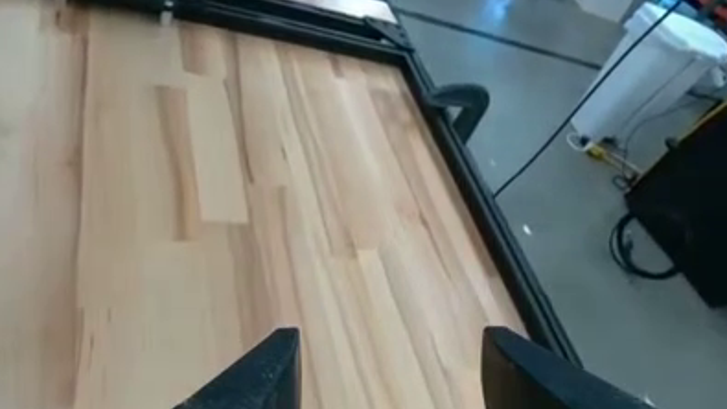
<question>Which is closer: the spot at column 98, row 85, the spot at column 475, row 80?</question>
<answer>The spot at column 98, row 85.</answer>
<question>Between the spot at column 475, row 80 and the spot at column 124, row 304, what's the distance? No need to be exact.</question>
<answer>Approximately 272 centimeters.</answer>
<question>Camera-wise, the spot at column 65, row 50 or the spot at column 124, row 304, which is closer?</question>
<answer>The spot at column 124, row 304.</answer>
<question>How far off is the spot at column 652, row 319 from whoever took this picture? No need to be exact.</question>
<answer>Approximately 215 centimeters.</answer>
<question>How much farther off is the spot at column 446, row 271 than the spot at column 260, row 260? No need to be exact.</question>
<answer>Approximately 8 centimeters.</answer>
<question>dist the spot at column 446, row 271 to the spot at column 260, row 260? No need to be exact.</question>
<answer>Approximately 19 centimeters.</answer>
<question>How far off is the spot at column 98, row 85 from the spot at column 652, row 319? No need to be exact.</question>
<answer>Approximately 211 centimeters.</answer>
